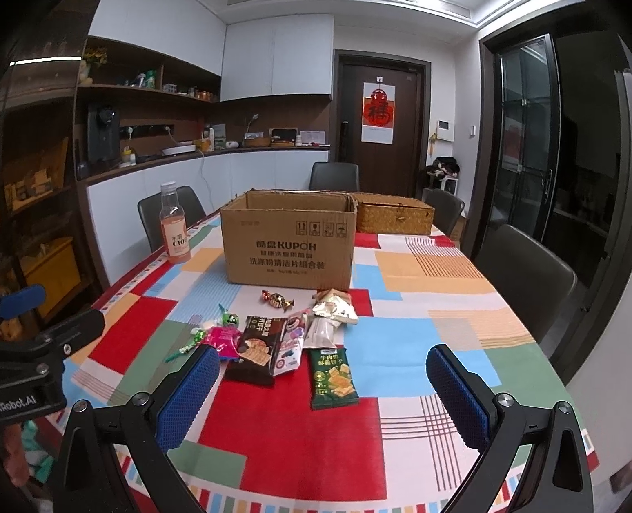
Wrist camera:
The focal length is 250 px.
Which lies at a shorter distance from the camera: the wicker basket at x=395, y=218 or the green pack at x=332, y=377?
The green pack.
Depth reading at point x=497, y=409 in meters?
0.053 m.
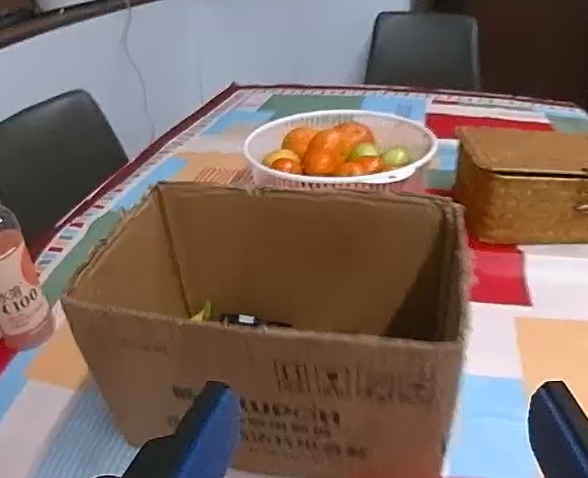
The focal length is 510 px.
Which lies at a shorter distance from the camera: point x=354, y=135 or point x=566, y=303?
Point x=566, y=303.
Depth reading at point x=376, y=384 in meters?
0.244 m.
